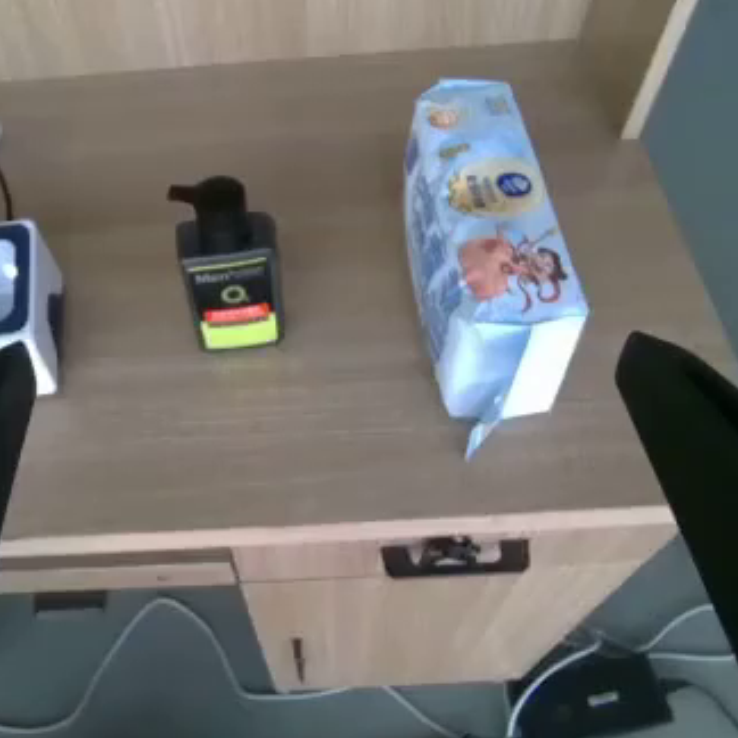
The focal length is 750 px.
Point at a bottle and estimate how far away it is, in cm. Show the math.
Position in the image: (228, 240)
Opposite edges: (182, 269), (277, 255)
Span in pixels = √((277 - 182)² + (269 - 255)²) = 96 px
Physical span ≈ 5.9 cm
Distance = focal length × physical span / span in pixels = 750 × 5.9 / 96 = 46.1 cm
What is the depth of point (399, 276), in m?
0.57
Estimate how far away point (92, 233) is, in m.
0.62
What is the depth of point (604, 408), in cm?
50.2
